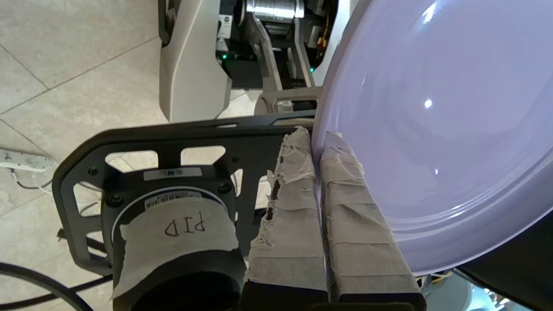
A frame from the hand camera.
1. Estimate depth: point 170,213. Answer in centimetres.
That's 21.9 centimetres.
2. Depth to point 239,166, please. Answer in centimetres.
Point 239,166 sits about 26.9 centimetres away.
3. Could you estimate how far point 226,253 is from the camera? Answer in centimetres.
That's 20.9 centimetres.
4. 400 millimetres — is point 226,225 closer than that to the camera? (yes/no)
yes
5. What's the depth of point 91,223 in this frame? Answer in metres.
Estimated at 0.258 metres.
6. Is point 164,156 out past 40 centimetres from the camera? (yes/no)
no
